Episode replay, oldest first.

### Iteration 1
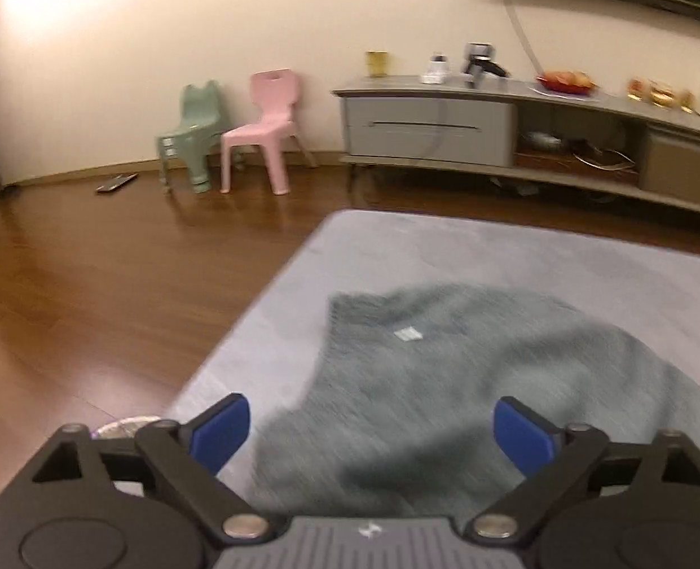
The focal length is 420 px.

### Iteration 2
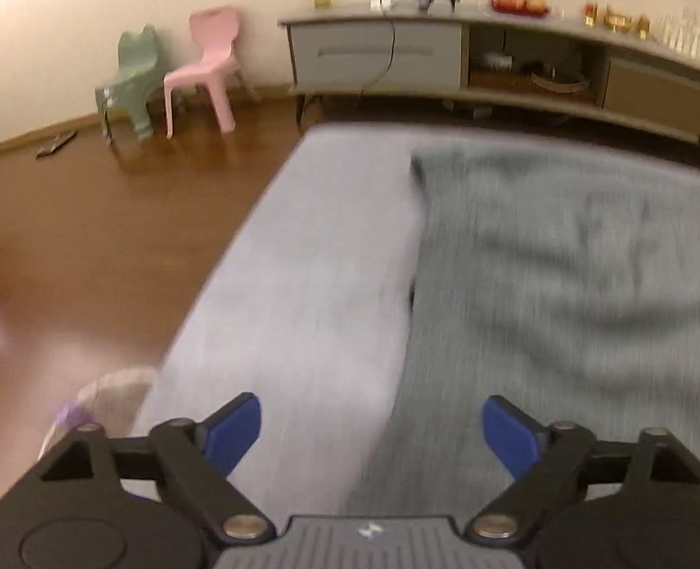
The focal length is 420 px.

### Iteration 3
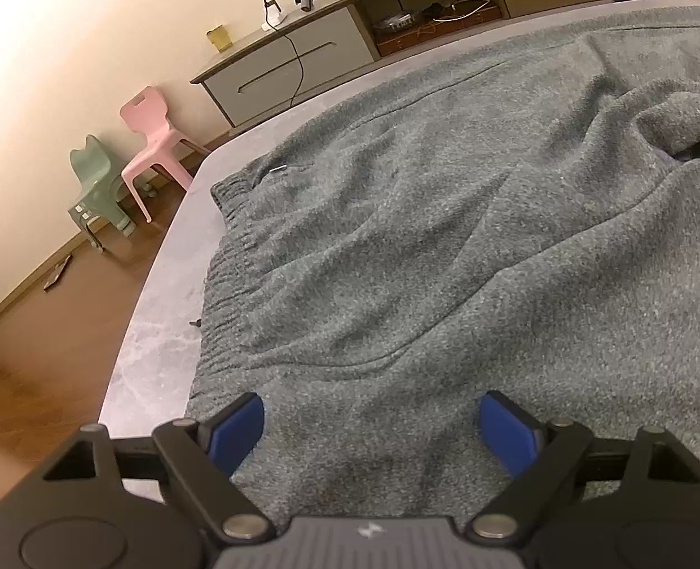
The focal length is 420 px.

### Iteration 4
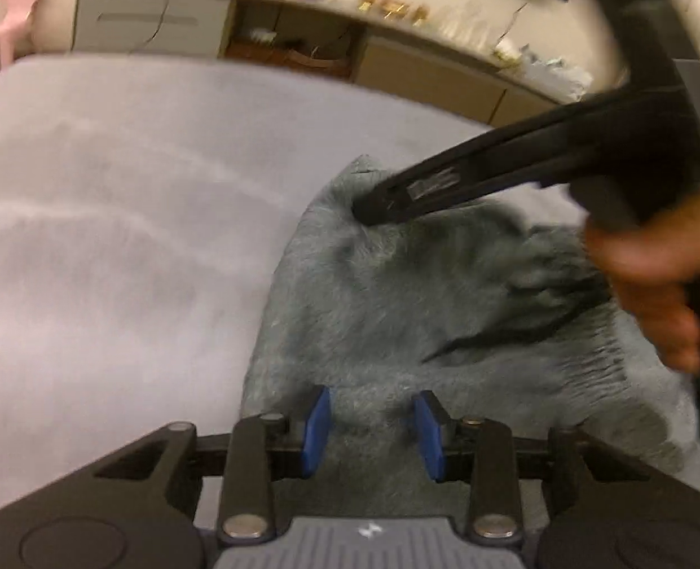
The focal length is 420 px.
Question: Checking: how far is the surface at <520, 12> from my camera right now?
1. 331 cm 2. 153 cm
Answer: 2.

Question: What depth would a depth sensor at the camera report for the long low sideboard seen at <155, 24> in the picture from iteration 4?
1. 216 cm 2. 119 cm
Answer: 2.

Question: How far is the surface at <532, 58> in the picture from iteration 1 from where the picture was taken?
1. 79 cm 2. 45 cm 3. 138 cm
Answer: 3.

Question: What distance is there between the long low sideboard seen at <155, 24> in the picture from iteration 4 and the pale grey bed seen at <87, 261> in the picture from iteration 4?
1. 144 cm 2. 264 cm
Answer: 1.

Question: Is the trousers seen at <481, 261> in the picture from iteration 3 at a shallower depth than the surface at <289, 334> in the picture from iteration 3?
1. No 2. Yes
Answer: 2.

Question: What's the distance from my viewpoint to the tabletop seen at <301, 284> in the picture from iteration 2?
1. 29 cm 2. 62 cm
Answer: 1.

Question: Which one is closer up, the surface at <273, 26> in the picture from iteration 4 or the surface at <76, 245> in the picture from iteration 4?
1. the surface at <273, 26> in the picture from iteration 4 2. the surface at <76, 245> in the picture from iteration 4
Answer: 2.

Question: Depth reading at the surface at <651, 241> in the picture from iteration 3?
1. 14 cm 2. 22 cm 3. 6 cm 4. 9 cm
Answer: 1.

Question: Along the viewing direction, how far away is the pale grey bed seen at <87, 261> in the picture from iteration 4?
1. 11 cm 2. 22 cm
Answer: 2.

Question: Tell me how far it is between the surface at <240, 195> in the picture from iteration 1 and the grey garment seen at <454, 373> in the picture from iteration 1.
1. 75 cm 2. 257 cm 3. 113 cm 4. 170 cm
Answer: 4.

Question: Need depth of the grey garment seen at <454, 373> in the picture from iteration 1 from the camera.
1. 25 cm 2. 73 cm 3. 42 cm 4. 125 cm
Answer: 1.

